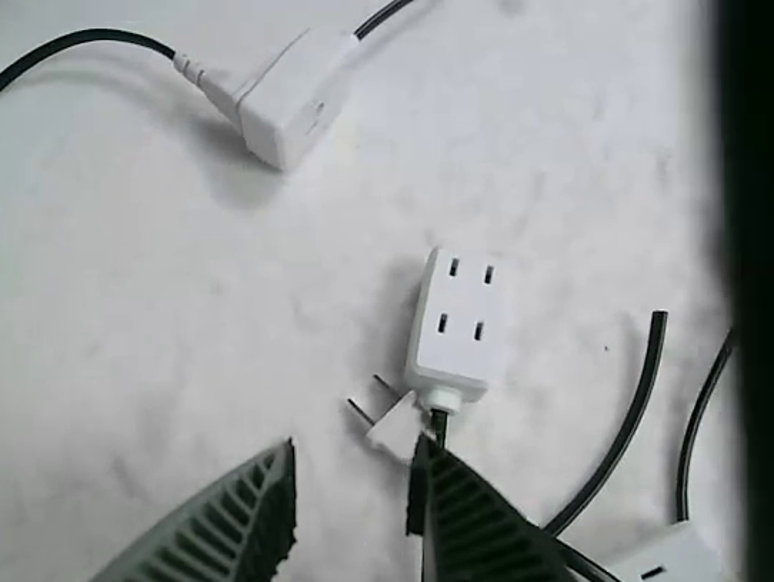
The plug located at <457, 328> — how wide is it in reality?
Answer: That'd be about 2.8 cm.
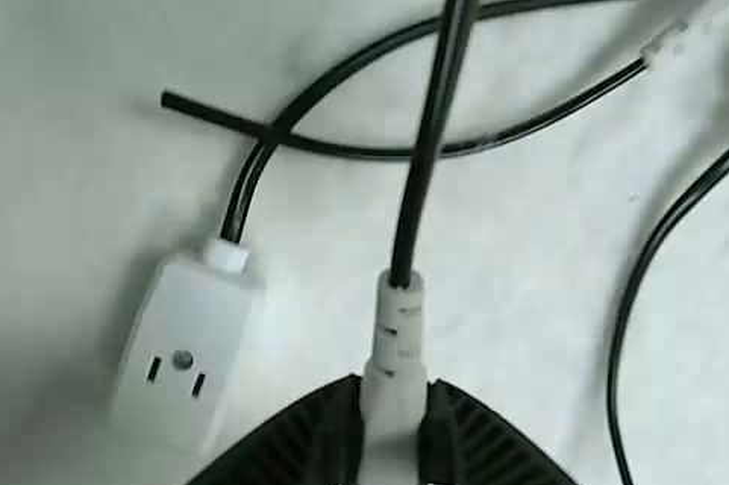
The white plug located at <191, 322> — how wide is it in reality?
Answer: That'd be about 2.7 cm.
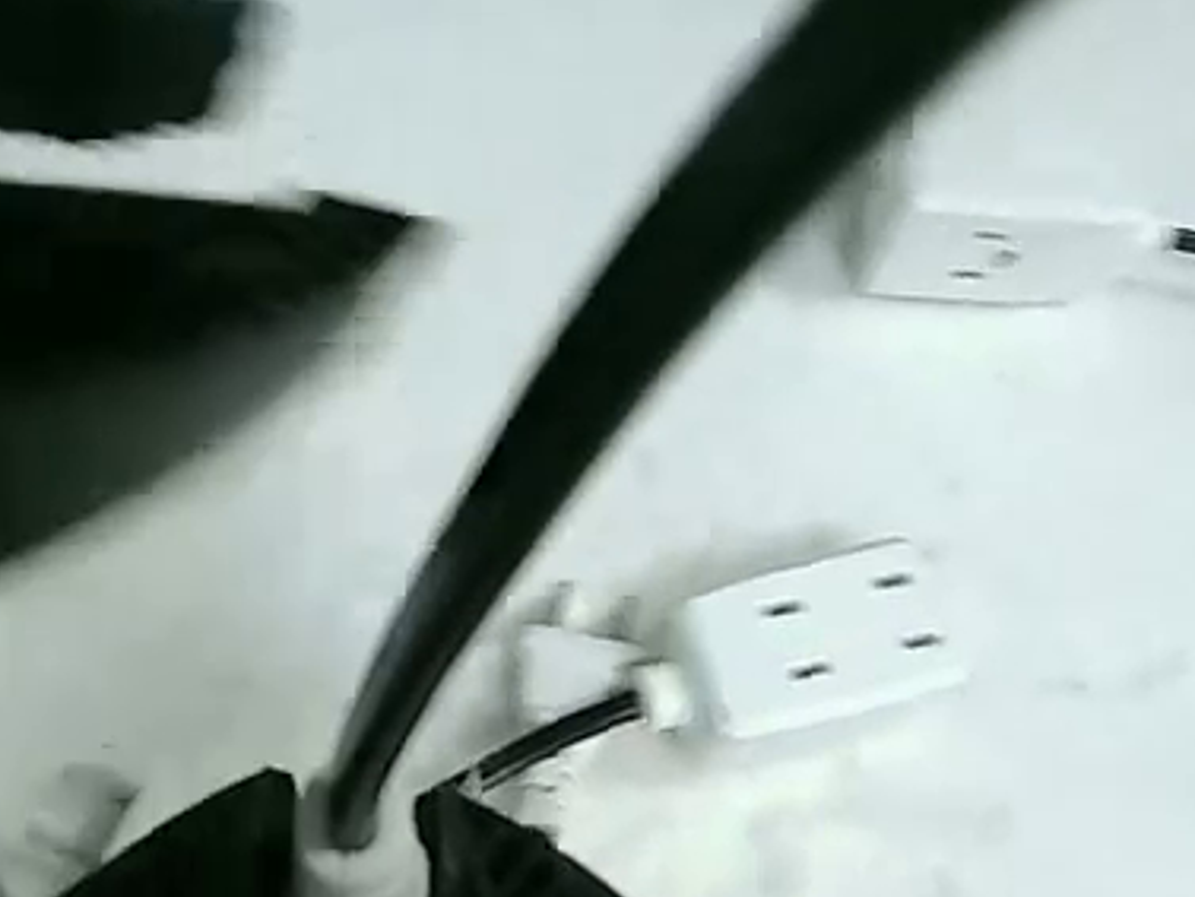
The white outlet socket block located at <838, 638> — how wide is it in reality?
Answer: That'd be about 2.9 cm.
